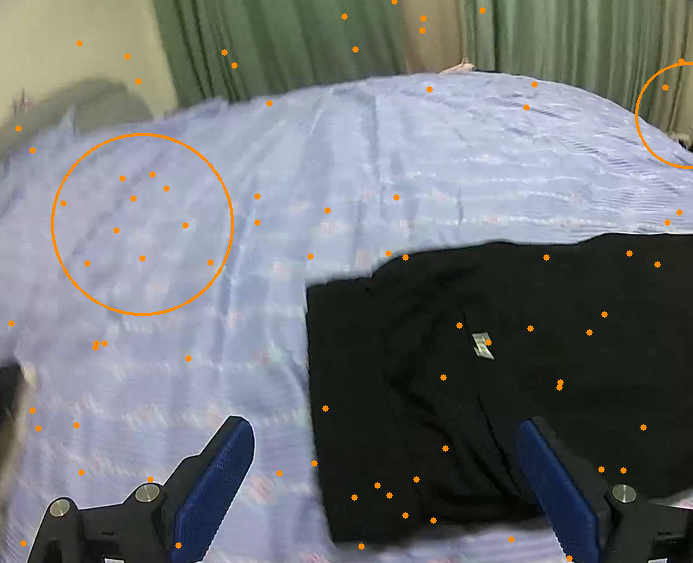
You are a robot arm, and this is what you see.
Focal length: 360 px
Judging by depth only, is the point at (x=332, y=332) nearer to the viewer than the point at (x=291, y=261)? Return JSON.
{"estimate": true}
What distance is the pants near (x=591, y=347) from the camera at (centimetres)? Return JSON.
{"estimate_cm": 16.3}
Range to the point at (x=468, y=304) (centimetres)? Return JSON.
{"estimate_cm": 19.8}
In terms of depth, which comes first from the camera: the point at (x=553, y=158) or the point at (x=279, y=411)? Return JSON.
{"estimate": "point at (x=279, y=411)"}
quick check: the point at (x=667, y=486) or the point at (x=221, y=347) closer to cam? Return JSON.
{"estimate": "point at (x=667, y=486)"}
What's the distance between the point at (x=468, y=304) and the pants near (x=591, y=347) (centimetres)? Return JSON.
{"estimate_cm": 7.9}
